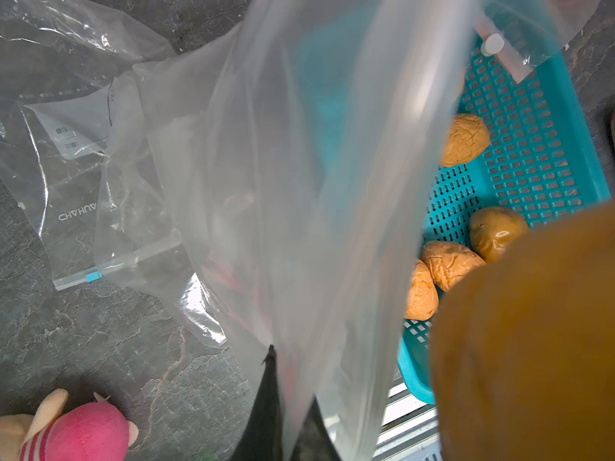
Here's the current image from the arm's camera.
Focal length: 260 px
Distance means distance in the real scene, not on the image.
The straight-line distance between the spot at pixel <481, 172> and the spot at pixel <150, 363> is 50 centimetres.
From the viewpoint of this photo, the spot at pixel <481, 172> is 37 centimetres away.
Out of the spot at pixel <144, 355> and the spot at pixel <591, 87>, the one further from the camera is the spot at pixel <591, 87>.
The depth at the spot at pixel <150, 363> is 32 centimetres.
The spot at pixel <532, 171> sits 32 centimetres from the camera.
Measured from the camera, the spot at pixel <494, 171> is 36 centimetres away.
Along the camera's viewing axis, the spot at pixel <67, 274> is 30 centimetres out.
